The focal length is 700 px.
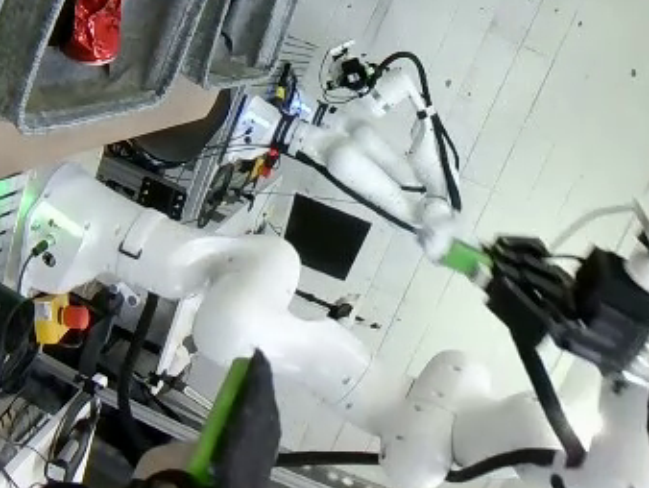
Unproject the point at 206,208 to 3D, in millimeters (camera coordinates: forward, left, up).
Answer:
(2231, 383, 110)

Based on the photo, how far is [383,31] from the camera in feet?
12.115

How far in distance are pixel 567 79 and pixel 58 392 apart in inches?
127.98

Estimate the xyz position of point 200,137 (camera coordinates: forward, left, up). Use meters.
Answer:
(1.700, 0.311, 0.259)

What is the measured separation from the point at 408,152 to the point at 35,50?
193.2cm

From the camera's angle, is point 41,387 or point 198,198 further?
point 198,198

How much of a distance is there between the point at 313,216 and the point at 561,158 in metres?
1.593

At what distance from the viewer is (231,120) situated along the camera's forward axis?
1.936 m

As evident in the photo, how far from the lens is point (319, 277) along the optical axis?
141.89 inches

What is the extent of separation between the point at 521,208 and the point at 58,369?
120.89 inches

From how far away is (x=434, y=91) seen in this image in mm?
3730

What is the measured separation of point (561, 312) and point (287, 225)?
8.424 feet

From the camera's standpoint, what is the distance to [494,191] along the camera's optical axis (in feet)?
12.477

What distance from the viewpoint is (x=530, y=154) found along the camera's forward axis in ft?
12.247

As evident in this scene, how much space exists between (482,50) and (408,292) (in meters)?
1.414

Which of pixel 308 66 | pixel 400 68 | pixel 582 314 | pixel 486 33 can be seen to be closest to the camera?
pixel 582 314

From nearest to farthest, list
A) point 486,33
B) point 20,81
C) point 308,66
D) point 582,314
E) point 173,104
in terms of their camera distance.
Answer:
point 20,81 → point 582,314 → point 173,104 → point 308,66 → point 486,33

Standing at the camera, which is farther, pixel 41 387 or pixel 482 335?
pixel 482 335

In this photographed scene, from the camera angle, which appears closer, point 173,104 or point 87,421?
point 173,104

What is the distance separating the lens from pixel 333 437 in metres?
4.033

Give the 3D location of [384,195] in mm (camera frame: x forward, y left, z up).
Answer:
(2167, -188, 152)

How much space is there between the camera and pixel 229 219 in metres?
2.433

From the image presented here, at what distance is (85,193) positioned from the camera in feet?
3.220
